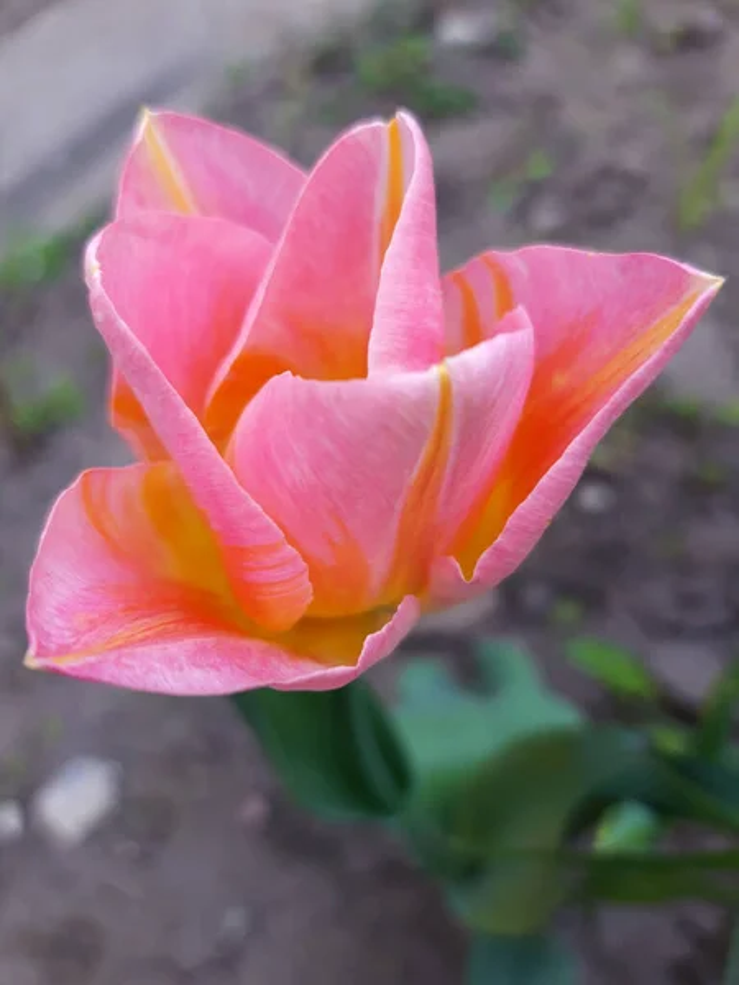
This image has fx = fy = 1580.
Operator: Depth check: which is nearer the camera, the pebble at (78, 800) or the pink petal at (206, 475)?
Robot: the pink petal
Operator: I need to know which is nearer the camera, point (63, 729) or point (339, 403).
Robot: Point (339, 403) sits closer.
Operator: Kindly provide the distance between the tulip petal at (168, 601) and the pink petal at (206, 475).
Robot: About 0.022 meters, straight-line.
